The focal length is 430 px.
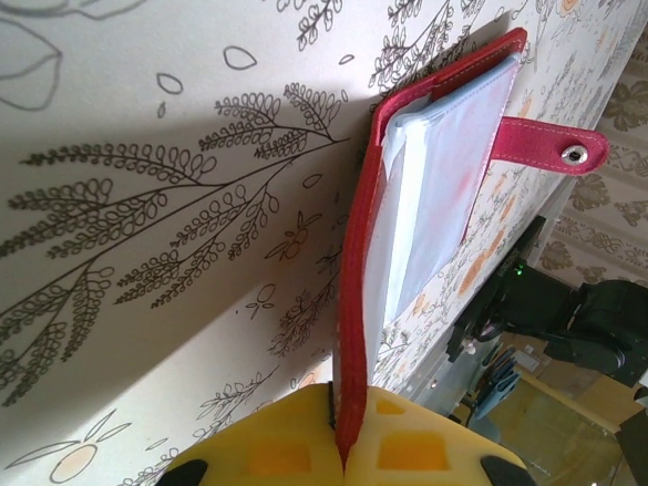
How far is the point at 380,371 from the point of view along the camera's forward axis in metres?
0.244

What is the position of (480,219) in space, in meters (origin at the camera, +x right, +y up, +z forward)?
(0.095, 0.014, 0.261)

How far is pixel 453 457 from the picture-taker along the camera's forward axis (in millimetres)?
63

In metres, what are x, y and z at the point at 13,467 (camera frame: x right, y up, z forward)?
(-0.052, -0.038, 0.073)

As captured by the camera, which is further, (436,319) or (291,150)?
(436,319)

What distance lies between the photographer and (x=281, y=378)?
141 millimetres

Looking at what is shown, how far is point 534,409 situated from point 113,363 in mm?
4923

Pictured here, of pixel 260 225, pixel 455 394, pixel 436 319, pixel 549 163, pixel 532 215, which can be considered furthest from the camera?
pixel 455 394

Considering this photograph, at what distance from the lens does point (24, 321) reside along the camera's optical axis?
62 millimetres

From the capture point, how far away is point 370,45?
96mm

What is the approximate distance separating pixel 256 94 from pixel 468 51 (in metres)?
0.090

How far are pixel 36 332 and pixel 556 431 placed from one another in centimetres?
501.7

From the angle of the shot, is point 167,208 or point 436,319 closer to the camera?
point 167,208

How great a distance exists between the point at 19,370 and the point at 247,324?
5.2 centimetres

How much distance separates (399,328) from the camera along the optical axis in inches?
9.04

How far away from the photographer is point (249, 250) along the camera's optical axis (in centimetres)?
9.6

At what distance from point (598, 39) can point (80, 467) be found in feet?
1.199

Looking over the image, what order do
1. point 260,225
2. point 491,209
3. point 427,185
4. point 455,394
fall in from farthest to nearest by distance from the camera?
point 455,394 > point 491,209 > point 427,185 > point 260,225

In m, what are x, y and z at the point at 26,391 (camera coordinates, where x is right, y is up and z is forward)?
(-0.047, -0.023, 0.068)

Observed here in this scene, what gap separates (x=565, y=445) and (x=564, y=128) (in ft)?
16.193

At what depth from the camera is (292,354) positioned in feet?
0.458

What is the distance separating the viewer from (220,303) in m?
0.097

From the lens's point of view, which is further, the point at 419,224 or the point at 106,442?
the point at 419,224
